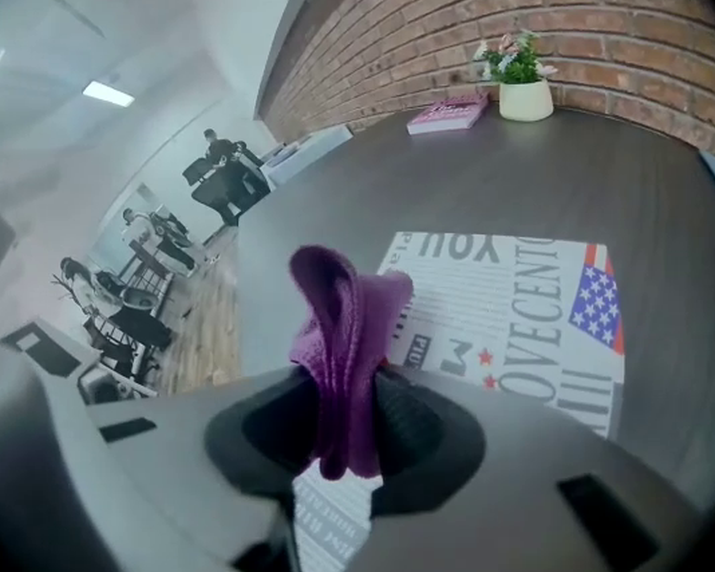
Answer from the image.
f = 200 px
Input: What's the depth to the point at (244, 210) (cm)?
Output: ~195.0 cm
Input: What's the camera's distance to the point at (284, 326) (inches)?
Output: ~8.9 in
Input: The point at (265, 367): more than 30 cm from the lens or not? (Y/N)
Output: N
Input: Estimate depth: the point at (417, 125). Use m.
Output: ~0.397 m
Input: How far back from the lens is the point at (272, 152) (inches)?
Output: ~97.7 in
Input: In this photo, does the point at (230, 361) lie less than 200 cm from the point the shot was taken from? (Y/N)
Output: Y
